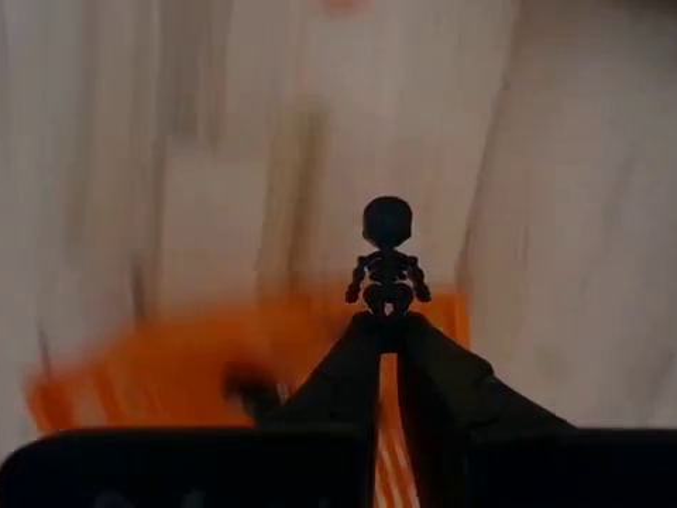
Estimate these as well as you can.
Estimate the camera's range to the point at column 282, row 119. Answer: 188 mm
For this image, determine the depth of the point at column 421, row 91. Answer: 190 mm
Relative to the camera, is the point at column 437, row 364 farther off than the point at column 186, row 292? Answer: no
Compute the depth of the point at column 546, row 160 in camera coordinates. Answer: 203 mm
Is the point at column 83, row 122 in excess of 96 mm from the lens? Answer: yes
Estimate the camera's range to the point at column 129, row 240. Answer: 195 mm
